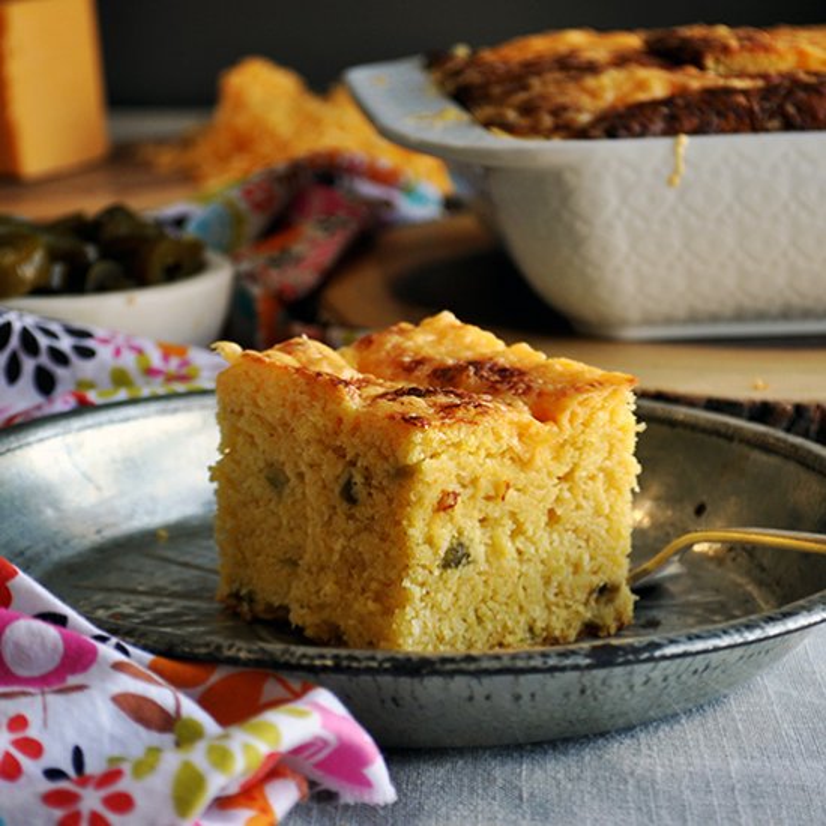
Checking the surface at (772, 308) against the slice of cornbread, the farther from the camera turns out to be the surface at (772, 308).
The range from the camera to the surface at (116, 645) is 44.9 centimetres.
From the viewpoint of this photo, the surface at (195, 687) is 44.5 centimetres away.
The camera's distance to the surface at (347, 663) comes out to 42.7 centimetres.
